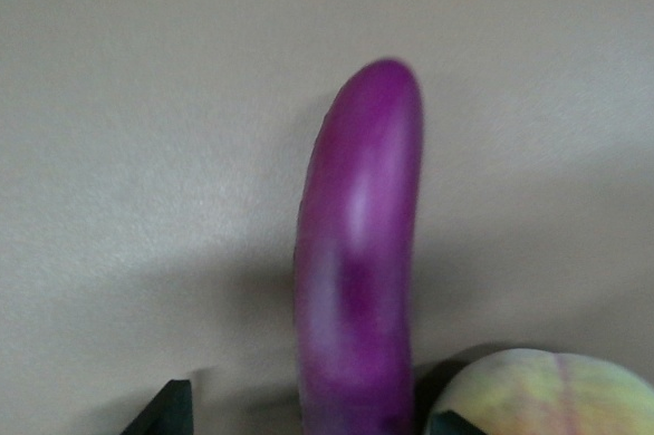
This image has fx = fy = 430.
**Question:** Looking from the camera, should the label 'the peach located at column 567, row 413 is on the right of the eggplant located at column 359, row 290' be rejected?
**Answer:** no

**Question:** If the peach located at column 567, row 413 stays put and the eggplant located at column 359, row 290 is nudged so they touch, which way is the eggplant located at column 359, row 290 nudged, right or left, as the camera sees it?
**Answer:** right

